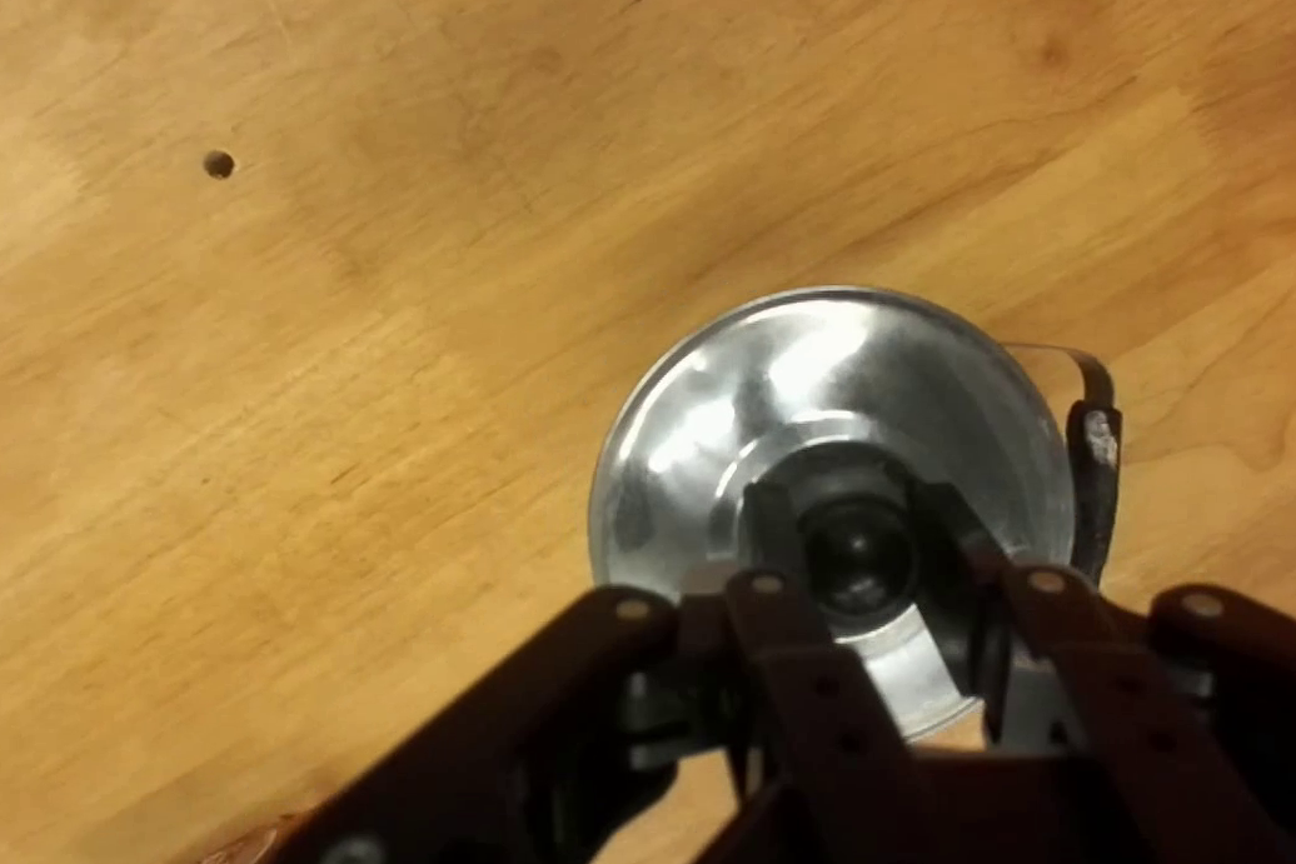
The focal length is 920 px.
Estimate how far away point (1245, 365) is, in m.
0.347
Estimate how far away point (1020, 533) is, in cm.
18.2
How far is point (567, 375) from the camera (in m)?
0.328
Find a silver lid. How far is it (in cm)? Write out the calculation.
Position in the image: (827, 365)
Edges: (601, 456), (1051, 414)
Size in pixels = √((1051 − 601)² + (456 − 414)²) = 452 px
Physical size ≈ 9.0 cm
Distance = focal length × physical size ÷ size in pixels = 920 × 9.0 ÷ 452 = 18.3 cm
